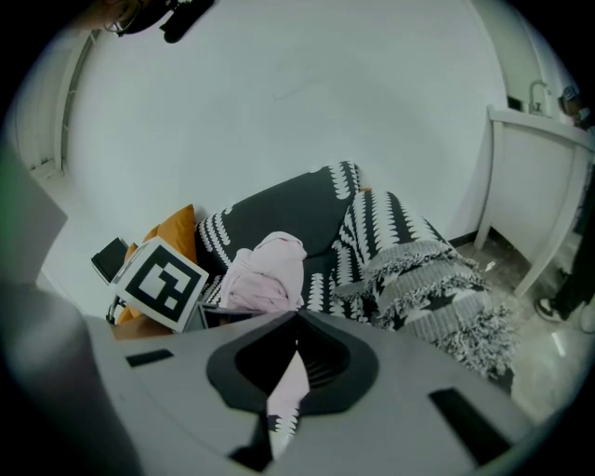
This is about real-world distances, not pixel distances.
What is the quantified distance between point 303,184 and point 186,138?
542mm

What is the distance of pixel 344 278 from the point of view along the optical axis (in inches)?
14.94

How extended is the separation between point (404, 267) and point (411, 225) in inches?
3.73

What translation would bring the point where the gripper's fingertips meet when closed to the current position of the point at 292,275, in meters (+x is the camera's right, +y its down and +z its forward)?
(-0.002, 0.007, 0.111)

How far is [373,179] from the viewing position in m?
0.46

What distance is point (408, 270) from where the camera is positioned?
161 mm

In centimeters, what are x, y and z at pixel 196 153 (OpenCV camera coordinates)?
(-42.5, -35.4, 46.1)

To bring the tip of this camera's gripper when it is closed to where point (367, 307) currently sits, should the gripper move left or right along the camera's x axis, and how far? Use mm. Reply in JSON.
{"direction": "right", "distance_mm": 168}

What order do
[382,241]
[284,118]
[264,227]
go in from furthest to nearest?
[264,227], [284,118], [382,241]

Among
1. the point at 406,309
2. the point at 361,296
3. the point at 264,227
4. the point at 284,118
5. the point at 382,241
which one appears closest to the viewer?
the point at 406,309

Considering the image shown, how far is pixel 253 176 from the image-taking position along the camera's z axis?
1.653ft

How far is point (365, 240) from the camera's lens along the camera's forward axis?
0.946 ft

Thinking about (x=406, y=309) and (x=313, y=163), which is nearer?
(x=406, y=309)

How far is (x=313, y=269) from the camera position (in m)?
0.49

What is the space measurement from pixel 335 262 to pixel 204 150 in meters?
0.68

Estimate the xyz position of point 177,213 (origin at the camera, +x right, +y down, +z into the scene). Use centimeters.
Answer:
(-57.5, -11.7, 54.2)

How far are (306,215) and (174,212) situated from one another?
29.61 inches

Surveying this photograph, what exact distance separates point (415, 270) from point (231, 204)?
25.63 inches

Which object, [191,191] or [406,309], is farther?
[191,191]

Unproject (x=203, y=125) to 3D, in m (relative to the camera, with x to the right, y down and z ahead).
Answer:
(-0.367, -0.438, 0.393)

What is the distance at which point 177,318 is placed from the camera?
8.7 cm

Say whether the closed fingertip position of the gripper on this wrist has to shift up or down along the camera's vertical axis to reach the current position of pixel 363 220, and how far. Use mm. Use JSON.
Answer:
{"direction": "up", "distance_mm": 95}

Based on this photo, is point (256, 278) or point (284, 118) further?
point (284, 118)

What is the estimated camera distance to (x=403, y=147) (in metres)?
0.38

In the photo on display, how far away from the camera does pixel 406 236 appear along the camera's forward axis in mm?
200

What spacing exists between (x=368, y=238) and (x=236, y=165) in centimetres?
52.3

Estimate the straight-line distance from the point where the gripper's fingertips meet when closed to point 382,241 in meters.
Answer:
0.21
